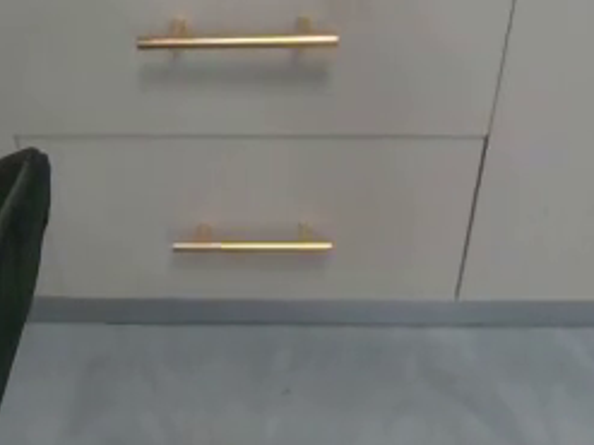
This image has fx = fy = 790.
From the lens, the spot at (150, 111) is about 26.3 inches away.
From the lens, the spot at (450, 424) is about 31.5 inches away.
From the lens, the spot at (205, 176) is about 28.4 inches away.
